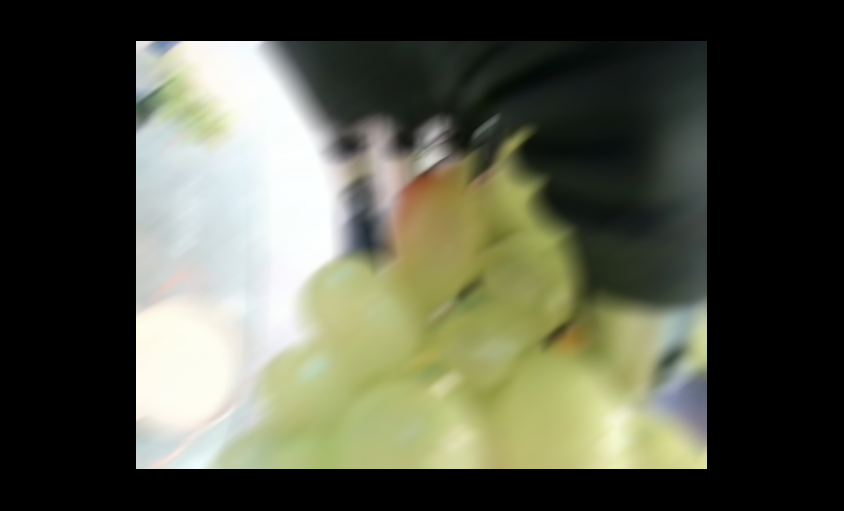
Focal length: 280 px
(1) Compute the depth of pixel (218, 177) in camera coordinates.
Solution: Roughly 60.6 centimeters.
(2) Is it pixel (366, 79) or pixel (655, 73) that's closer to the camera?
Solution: Pixel (655, 73).
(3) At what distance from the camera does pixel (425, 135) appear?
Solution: Roughly 10.2 centimeters.
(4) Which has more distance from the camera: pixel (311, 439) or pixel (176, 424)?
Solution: Pixel (176, 424).
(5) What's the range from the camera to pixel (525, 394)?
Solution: Roughly 6.7 centimeters.
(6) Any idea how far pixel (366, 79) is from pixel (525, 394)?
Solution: Roughly 8.3 centimeters.
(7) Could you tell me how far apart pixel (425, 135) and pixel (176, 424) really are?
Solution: Roughly 48.4 centimeters.
